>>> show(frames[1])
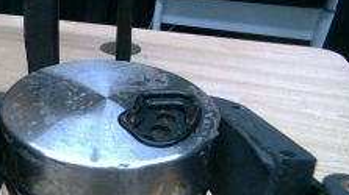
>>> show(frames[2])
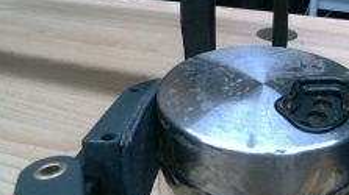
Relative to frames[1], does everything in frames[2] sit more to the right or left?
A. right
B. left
A.
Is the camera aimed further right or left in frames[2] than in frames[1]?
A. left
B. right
A.
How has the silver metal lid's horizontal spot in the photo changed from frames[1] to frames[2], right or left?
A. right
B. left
A.
